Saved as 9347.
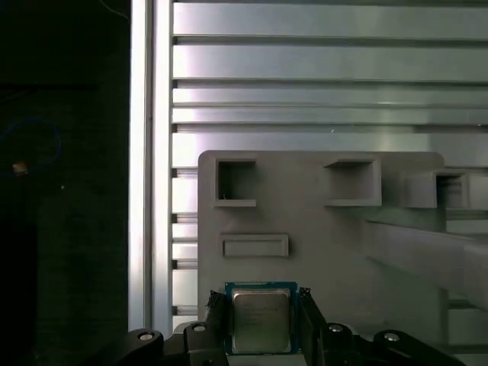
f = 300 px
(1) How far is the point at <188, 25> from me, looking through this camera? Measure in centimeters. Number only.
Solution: 27.2
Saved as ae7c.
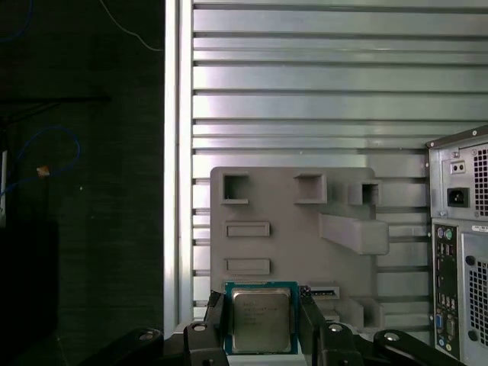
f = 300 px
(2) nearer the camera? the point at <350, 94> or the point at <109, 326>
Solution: point at <350, 94>
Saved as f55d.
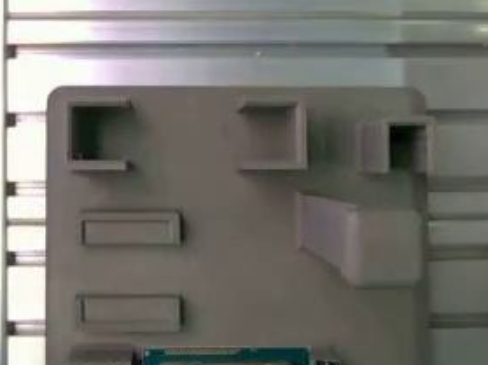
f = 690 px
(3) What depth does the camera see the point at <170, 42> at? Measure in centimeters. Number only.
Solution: 39.8
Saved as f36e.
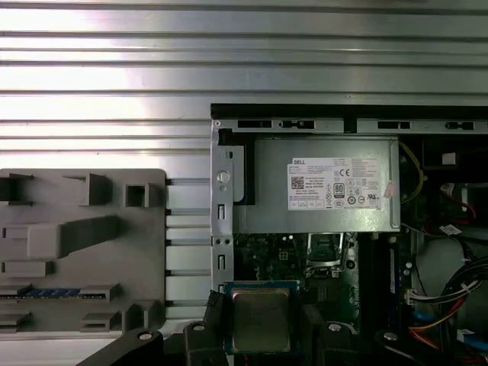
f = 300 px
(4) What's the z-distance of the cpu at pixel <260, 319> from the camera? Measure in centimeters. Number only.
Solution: 14.6
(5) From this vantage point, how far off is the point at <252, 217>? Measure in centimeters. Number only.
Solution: 24.3
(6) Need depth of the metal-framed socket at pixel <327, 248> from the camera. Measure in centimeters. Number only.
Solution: 38.7
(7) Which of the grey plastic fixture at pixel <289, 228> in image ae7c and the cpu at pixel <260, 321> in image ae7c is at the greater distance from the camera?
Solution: grey plastic fixture
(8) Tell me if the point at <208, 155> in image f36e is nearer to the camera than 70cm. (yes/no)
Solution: Yes
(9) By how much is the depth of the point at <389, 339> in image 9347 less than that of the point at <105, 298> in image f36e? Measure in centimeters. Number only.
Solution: 25.8
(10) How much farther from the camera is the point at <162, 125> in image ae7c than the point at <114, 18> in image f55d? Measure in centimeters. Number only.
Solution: 86.0
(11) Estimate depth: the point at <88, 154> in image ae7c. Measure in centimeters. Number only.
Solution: 124.6
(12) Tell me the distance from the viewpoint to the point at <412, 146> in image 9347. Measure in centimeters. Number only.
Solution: 27.3
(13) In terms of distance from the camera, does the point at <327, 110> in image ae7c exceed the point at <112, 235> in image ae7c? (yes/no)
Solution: No
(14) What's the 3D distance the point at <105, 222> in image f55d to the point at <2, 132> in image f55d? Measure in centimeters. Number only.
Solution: 8.1
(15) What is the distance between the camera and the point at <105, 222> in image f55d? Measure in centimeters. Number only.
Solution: 38.1
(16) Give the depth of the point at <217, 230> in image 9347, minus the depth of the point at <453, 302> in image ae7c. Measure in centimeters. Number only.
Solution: -10.2
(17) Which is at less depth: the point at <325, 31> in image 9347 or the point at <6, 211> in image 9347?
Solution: point at <325, 31> in image 9347
